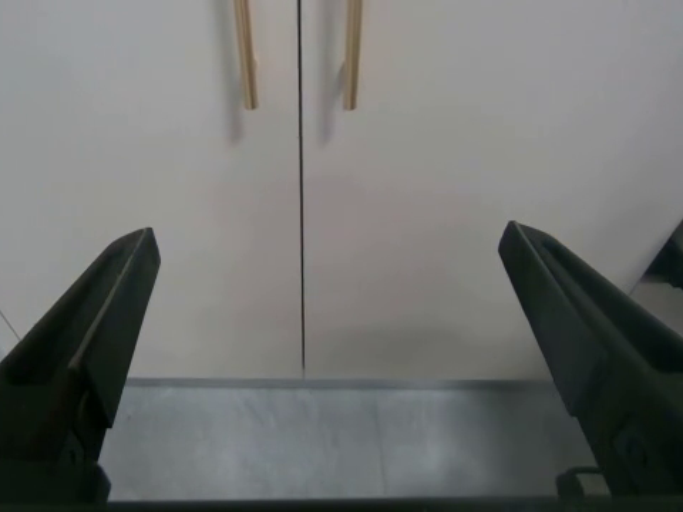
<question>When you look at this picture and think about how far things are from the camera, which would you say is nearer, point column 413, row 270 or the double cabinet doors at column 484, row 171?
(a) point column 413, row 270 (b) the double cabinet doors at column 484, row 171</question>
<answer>b</answer>
